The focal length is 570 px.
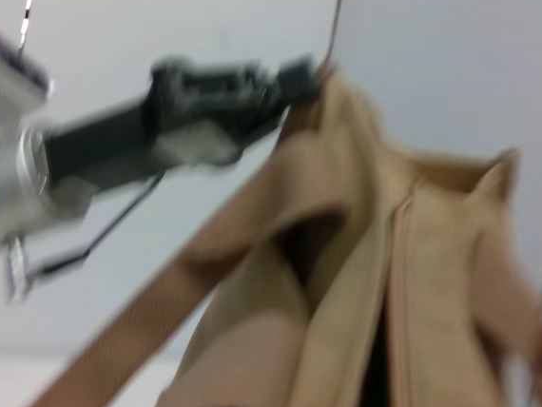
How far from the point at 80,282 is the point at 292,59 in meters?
0.42

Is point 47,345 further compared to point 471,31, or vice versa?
point 47,345

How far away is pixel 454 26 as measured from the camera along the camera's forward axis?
65.2 cm

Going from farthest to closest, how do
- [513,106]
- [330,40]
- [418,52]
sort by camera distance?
[330,40] → [418,52] → [513,106]

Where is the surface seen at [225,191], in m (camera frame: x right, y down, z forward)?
(-0.064, -0.017, 0.815)

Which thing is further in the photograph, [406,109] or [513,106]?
[406,109]

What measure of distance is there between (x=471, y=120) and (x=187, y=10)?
386 mm

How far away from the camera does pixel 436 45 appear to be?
671 millimetres

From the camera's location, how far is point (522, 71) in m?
0.57

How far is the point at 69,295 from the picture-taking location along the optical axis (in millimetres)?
747

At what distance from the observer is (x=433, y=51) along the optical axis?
26.53 inches

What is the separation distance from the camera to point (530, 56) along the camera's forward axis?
1.864 feet

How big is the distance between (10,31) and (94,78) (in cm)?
10.3

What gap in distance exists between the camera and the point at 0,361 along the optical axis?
2.381 ft

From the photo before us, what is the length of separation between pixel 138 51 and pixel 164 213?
8.38 inches

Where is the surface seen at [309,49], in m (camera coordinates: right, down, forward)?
(0.056, -0.223, 0.837)

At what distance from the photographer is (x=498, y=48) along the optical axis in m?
0.60

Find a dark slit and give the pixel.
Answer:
[375, 356]
